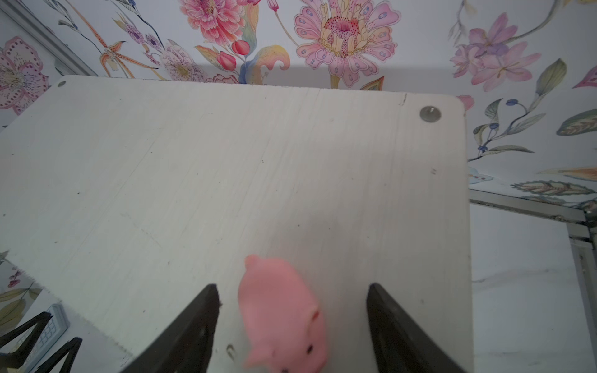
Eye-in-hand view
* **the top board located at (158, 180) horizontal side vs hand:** left
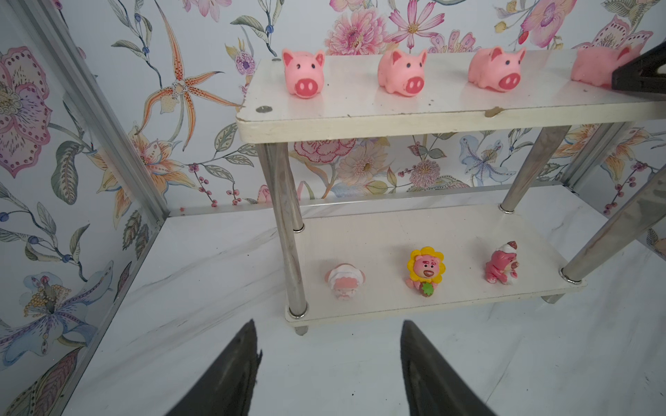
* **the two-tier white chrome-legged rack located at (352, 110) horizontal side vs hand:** right
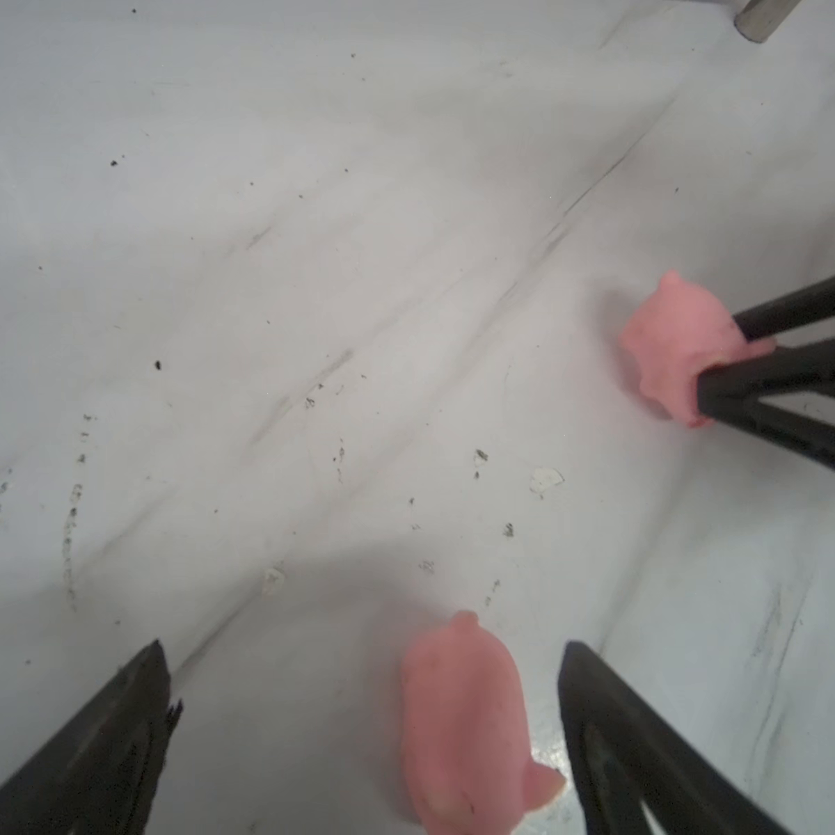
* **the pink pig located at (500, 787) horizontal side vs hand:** right
